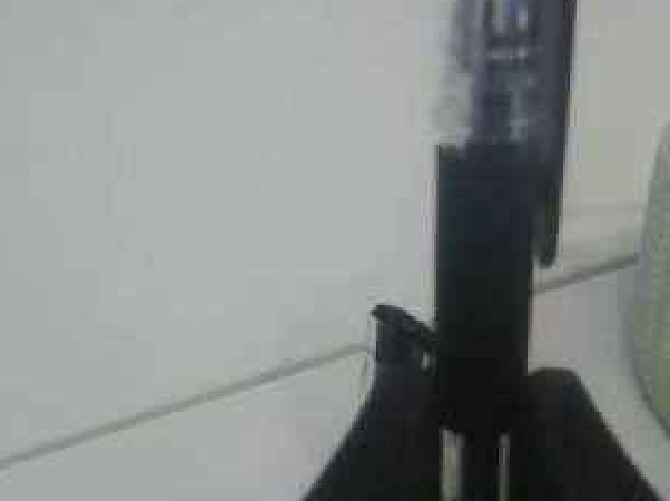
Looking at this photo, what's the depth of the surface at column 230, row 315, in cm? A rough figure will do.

37

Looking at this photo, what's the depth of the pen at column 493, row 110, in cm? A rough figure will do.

10

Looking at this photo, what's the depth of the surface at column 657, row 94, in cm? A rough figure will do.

54

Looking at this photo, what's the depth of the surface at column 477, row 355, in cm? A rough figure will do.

11

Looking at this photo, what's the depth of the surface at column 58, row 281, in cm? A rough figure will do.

38

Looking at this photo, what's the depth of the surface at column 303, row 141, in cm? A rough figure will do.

47

